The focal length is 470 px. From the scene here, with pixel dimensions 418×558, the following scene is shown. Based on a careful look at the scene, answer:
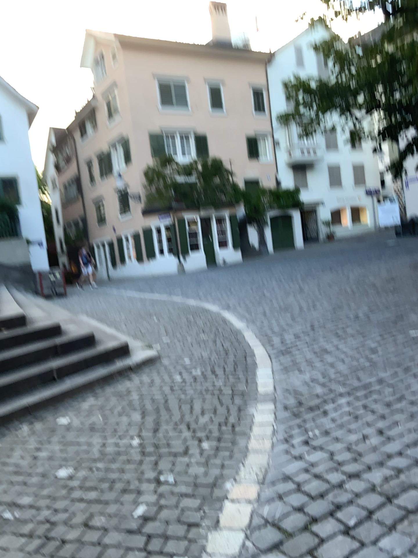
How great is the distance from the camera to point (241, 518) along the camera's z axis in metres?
2.14

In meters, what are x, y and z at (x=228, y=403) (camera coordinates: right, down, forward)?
(0.16, 1.01, 3.63)

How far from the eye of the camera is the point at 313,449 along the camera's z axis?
107 inches

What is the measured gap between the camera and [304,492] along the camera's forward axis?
229 centimetres

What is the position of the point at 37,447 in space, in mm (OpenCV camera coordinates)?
(-1158, 1177, 3154)

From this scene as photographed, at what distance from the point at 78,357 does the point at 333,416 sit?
277cm

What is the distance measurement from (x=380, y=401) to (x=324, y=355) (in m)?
1.35

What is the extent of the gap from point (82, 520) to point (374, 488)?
4.63 ft

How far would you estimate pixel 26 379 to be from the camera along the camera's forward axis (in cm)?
421

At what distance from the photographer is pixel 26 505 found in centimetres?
243

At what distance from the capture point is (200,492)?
2385 mm

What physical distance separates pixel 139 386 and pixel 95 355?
916mm

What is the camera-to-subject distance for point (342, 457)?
2.58m

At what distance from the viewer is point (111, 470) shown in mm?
2707

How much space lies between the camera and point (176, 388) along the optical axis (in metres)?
4.09

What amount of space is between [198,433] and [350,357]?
2.00 m

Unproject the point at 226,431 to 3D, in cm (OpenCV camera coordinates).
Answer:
(12, 106, 311)
